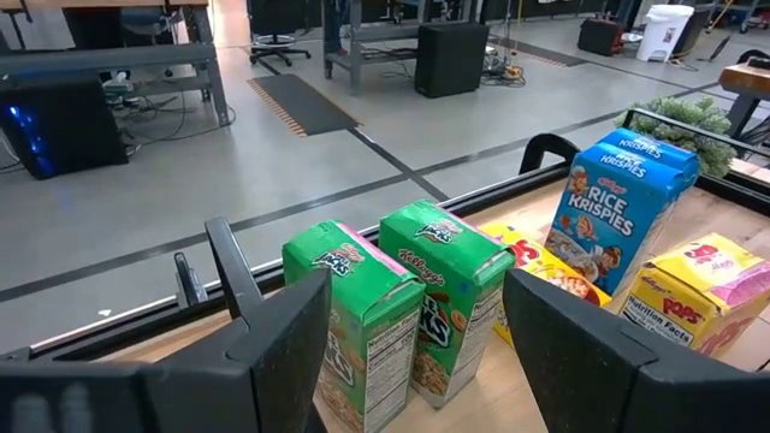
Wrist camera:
**Question:** Which side of the frame, right or left, is free of the blue cereal box at (x=627, y=187)?
A. left
B. right
**Answer:** A

**Question:** One statement says the yellow cereal box at (x=699, y=296) is right of the image centre; another says it is left. Which should be rejected, the first or the second?
A. the second
B. the first
**Answer:** A

**Question:** If the photo were rotated a quarter turn counterclockwise, would the blue cereal box at (x=627, y=187) end up nearer the top or bottom?
A. top
B. bottom
**Answer:** A

**Question:** Turning the photo upside down by flipping it top to bottom, on which side would the yellow cereal box at (x=699, y=296) appear, left or right?
A. right
B. left
**Answer:** A

